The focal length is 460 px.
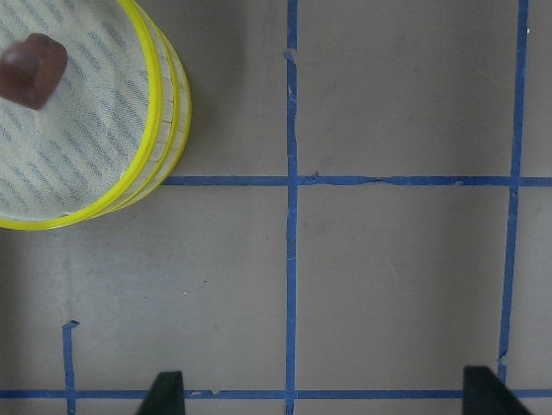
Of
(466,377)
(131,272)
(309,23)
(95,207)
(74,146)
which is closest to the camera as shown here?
(466,377)

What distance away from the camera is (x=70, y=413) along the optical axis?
521 millimetres

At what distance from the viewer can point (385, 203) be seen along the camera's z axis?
49.0 centimetres

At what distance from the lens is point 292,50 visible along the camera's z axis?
474mm

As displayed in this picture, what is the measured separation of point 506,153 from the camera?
0.48 meters

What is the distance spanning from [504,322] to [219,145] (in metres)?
0.37

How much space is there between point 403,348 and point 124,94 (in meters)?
0.39

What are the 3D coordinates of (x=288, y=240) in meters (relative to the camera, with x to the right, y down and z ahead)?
(0.013, 0.035, 0.496)

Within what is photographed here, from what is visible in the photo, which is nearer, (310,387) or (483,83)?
(483,83)

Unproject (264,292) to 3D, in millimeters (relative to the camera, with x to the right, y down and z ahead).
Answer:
(-12, 93, 502)

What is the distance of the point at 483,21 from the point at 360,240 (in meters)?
0.26

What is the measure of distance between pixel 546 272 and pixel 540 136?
148 millimetres

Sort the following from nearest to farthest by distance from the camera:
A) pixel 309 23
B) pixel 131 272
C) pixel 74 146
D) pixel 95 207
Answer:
1. pixel 95 207
2. pixel 74 146
3. pixel 309 23
4. pixel 131 272

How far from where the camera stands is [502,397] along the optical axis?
0.12 metres

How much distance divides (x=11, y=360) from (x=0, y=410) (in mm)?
63

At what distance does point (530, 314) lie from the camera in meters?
0.50

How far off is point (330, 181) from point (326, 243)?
6.6 cm

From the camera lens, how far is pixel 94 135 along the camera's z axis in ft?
1.31

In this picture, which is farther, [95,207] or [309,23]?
[309,23]

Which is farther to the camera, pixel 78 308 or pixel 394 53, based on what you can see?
pixel 78 308

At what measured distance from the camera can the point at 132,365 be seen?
20.22 inches

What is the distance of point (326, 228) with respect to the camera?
0.49 m

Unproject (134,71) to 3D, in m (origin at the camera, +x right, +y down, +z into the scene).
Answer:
(-0.119, -0.114, 0.391)
